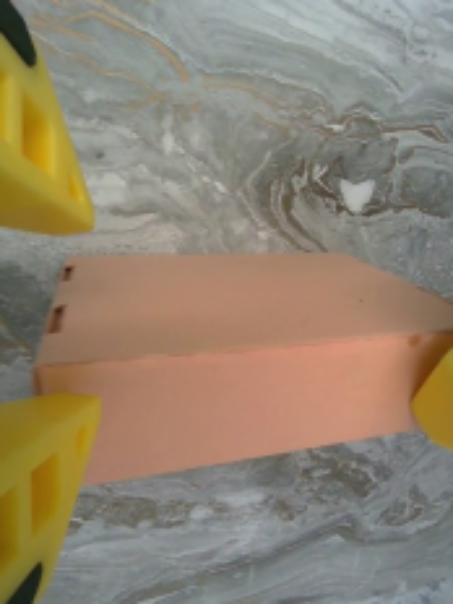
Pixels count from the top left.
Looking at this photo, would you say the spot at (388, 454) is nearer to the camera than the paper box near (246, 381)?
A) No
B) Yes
A)
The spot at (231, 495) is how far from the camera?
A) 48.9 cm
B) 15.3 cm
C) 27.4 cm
C)
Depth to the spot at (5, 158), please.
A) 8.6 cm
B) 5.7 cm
B)
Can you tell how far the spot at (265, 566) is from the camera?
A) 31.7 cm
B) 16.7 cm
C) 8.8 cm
A)
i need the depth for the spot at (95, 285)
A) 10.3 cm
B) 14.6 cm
B)
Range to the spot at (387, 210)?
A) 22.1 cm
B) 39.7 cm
A)
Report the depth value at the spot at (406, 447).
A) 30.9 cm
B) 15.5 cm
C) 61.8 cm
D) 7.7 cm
A)
